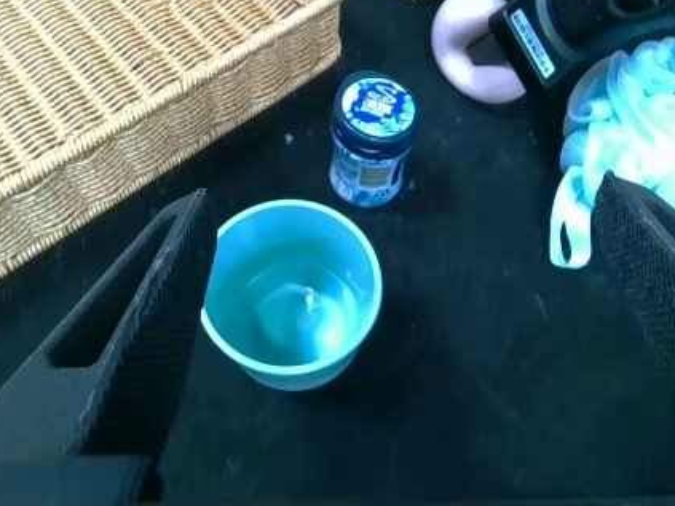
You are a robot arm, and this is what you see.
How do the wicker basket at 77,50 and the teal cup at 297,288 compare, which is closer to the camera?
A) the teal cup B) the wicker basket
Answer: A)
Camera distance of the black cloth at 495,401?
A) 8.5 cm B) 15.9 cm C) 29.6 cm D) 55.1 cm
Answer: C)
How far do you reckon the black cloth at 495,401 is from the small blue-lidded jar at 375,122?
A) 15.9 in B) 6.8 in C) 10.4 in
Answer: B)
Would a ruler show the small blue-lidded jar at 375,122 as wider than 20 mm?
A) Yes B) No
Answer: A)
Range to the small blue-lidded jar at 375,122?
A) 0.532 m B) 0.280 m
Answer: B)
